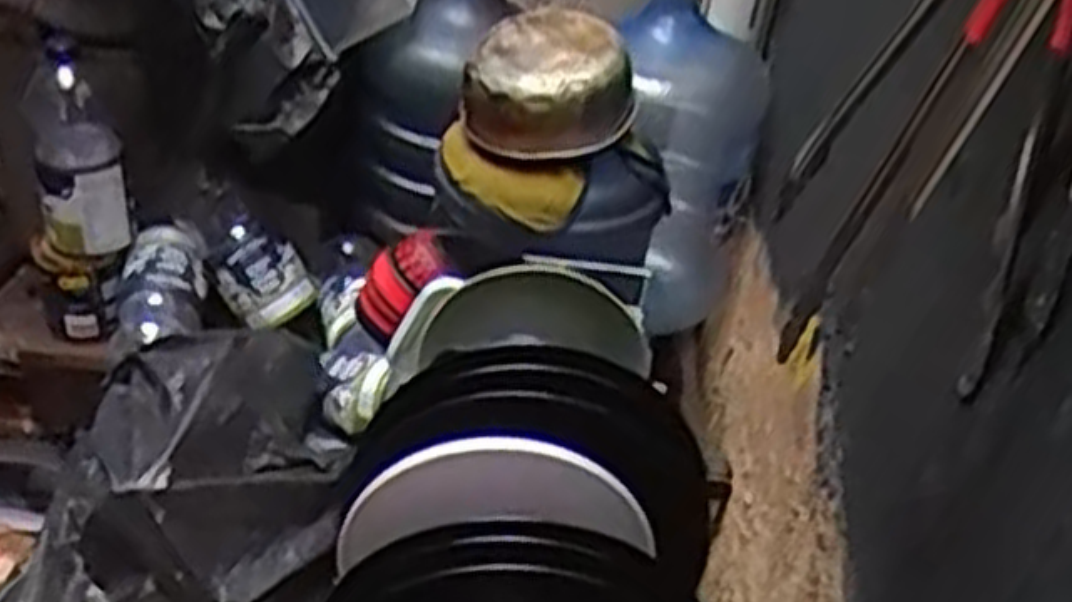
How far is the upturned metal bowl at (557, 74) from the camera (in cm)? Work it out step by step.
Edge pixels: (460, 97), (635, 97)
Real size ≈ 17.8 cm
Size in the image = 635 - 460 = 175 px
Focal length ≈ 1240 px
Depth = focal length * real size / size in the image = 1240 * 17.8 / 175 = 126.1 cm
